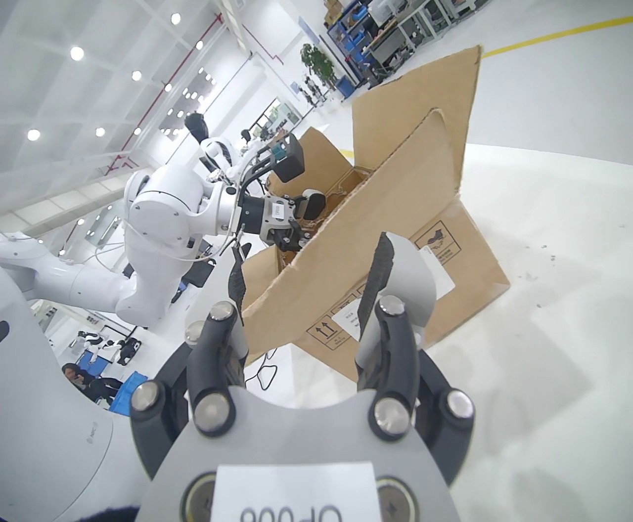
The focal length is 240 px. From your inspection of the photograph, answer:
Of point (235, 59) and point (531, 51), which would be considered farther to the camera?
point (235, 59)

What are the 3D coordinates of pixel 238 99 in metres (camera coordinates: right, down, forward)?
(-1.932, -4.329, 6.504)

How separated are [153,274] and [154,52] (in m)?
6.966

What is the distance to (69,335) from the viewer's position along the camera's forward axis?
16.170ft

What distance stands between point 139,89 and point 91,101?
1168 mm

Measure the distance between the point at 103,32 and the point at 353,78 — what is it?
15.894 ft

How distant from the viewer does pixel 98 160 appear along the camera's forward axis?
562.8 centimetres

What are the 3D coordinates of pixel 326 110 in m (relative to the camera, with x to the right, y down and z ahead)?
(0.486, -3.685, 6.000)

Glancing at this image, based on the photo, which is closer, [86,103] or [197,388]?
[197,388]

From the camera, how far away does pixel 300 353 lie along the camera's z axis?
48.1cm

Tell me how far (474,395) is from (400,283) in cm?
24.7

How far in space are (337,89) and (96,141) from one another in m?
5.868

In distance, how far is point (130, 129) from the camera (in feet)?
19.434

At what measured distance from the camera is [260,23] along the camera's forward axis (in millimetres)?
5728

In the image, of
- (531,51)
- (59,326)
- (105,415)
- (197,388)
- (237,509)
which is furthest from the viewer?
(59,326)

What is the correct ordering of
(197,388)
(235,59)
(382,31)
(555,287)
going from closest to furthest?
(197,388) < (555,287) < (382,31) < (235,59)

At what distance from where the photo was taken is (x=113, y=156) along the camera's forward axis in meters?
5.994

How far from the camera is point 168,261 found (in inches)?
14.37

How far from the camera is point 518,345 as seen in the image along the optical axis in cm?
23.6

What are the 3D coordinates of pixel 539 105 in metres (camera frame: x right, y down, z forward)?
(1.308, -0.836, 1.189)

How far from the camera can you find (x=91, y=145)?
5190 millimetres

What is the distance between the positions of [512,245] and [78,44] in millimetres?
6015

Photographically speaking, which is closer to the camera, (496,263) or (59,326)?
(496,263)
